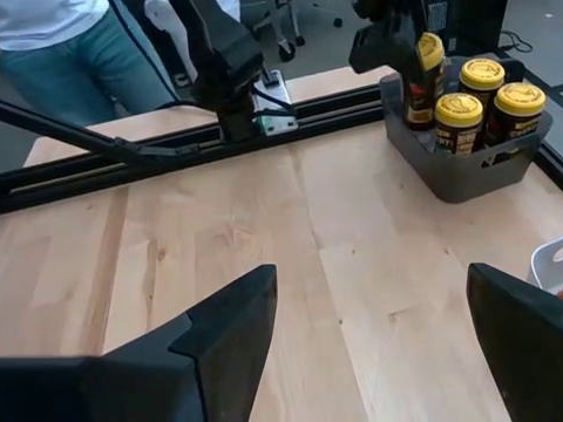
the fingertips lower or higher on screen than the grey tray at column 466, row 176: lower
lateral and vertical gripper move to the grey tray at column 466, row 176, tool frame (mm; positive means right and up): (134, -55)
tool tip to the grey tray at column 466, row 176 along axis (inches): 12
